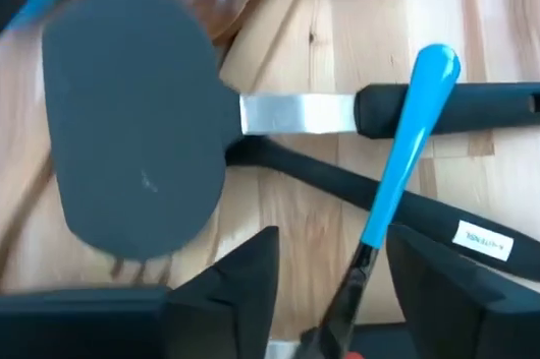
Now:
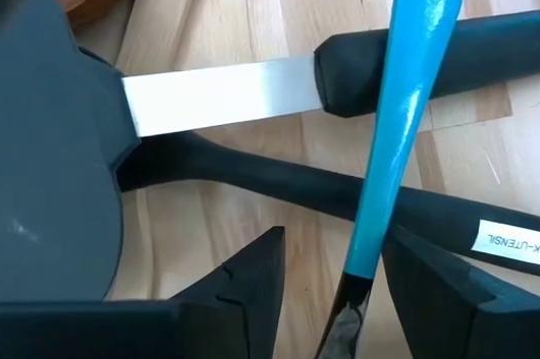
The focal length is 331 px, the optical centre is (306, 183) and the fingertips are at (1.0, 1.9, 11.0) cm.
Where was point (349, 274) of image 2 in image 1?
[362, 240]
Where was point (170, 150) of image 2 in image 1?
[248, 145]
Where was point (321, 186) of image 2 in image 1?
[347, 183]
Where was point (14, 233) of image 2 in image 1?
[142, 185]
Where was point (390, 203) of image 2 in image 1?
[396, 201]
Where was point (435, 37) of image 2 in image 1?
[438, 95]
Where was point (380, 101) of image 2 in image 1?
[397, 131]
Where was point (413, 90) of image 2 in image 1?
[420, 127]
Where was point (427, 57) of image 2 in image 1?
[431, 107]
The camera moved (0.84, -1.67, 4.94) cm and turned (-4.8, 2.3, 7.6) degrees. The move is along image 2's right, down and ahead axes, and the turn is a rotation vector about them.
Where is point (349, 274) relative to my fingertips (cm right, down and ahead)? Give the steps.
Match in image 1: (362, 240)
Lens distortion: small
Corrected for the turn = (362, 240) rotated by (4.8, -2.3, -7.6) degrees = (353, 205)
Shift in y = 205 − 274 = -69 px
Pixels from centre = 205 − 183 = 22 px
Depth = (focal length × move down − pixels from centre × move ahead) / shift = (331 × (-1.67) − 22 × 4.94) / (-69) = (-552.77 − 108.68) / (-69) = -661.45 / (-69) = 9.6 cm
Right of the camera = (x − centre x) × depth / focal length = (349 − 306) × 9.6 / 331 = 1.2 cm
Down from the camera = (y − centre y) × depth / focal length = (274 − 183) × 9.6 / 331 = 2.6 cm
From the fingertips = (right, down, depth) − fingertips = (1.2, 2.6, 9.6) − (1.0, 1.9, 11.0) = (0.2, 0.7, -1.4) cm
Between the fingers? yes
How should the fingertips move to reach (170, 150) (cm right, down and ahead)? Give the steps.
Match in image 1: (248, 145)
Lens distortion: small
Corrected for the turn = (248, 145) rotated by (4.8, -2.3, -7.6) degrees = (227, 125)
Shift in x = 227 − 170 = 57 px
Pixels from centre = 227 − 306 = -79 px
Depth = (focal length × move right − pixels from centre × move ahead) / shift = (331 × 0.84 − (-79) × 4.94) / 57 = (278.04 − (-390.26)) / 57 = 668.3 / 57 = 11.7 cm
Right of the camera = (x − centre x) × depth / focal length = (170 − 306) × 11.7 / 331 = -4.8 cm
Down from the camera = (y − centre y) × depth / focal length = (150 − 183) × 11.7 / 331 = -1.2 cm
From the fingertips = (right, down, depth) − fingertips = (-4.8, -1.2, 11.7) − (1.0, 1.9, 11.0) = (-5.8, -3.1, 0.7) cm
Between the fingers? no
